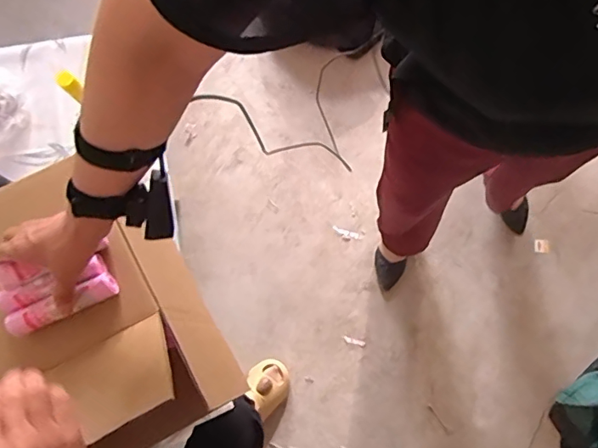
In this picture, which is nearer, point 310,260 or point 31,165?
point 31,165

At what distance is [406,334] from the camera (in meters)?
1.356

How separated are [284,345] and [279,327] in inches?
2.20

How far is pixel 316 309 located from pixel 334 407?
0.926 ft

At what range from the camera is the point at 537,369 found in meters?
1.283

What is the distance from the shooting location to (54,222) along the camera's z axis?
55.8cm

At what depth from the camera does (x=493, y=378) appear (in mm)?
1284

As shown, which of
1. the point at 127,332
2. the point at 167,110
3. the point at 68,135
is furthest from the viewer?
the point at 68,135

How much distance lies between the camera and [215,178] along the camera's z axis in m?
1.577

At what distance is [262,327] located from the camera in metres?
1.408

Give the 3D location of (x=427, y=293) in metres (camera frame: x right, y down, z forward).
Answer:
(0.388, 0.208, 1.386)

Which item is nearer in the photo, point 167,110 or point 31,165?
point 167,110

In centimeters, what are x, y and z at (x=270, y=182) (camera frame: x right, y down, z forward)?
(-8.1, -12.7, 153.7)

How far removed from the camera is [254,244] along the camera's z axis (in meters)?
1.515

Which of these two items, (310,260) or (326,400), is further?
(310,260)

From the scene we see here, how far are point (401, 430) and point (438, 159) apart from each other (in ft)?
3.035

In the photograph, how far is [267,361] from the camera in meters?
1.371

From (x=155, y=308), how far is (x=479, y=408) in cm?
102.5

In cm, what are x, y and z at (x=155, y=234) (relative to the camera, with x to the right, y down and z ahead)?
(-15.0, 1.2, 54.3)

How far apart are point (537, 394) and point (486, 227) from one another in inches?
20.03

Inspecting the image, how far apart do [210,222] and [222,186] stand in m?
0.123

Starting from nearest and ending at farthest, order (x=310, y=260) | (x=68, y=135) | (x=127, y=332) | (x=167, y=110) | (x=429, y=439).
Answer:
1. (x=167, y=110)
2. (x=127, y=332)
3. (x=68, y=135)
4. (x=429, y=439)
5. (x=310, y=260)

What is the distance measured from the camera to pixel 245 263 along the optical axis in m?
1.497
